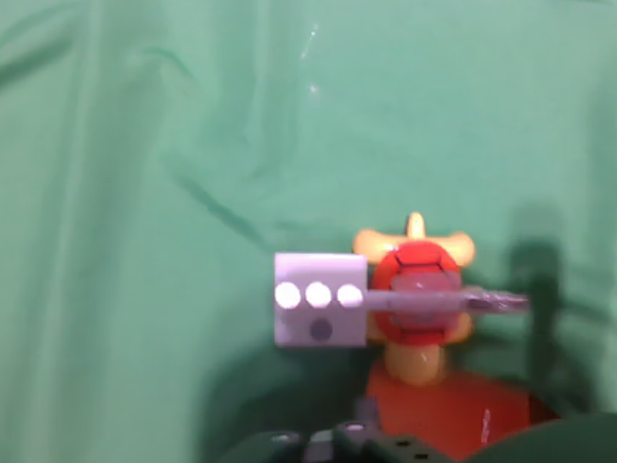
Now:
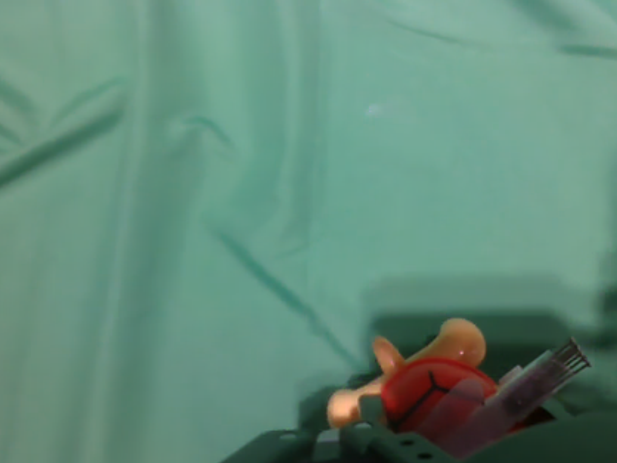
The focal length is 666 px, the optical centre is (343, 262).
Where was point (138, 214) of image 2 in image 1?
[91, 152]
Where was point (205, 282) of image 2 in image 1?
[166, 227]
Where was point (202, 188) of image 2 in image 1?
[162, 125]
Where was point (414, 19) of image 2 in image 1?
out of view
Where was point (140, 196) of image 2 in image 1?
[94, 133]
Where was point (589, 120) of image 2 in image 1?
[564, 65]
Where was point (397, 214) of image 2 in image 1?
[369, 158]
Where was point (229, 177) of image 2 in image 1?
[191, 115]
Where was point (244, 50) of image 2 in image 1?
out of view
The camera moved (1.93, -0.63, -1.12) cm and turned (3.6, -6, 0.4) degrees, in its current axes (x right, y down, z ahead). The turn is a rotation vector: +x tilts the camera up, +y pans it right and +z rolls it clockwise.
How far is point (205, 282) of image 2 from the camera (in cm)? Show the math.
Same point in image 1: (166, 227)
Lens distortion: small
With the camera's turn undone = (166, 227) rotated by (-3.6, 6, -0.4) degrees = (239, 270)
Shift in x = 239 - 205 = 34 px
Pixels from centre = 239 - 343 = -104 px
Depth = (focal length · move right - pixels from centre · move ahead) / shift = (666 · 1.93 - (-104) · (-1.12)) / 34 = (1285.38 - 116.48) / 34 = 1168.9 / 34 = 34.4 cm
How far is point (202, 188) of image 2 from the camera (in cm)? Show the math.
Same point in image 1: (162, 125)
Lens distortion: small
With the camera's turn undone = (162, 125) rotated by (-3.6, 6, -0.4) degrees = (236, 172)
Shift in x = 236 - 202 = 34 px
Pixels from centre = 236 - 343 = -107 px
Depth = (focal length · move right - pixels from centre · move ahead) / shift = (666 · 1.93 - (-107) · (-1.12)) / 34 = (1285.38 - 119.84) / 34 = 1165.54 / 34 = 34.3 cm
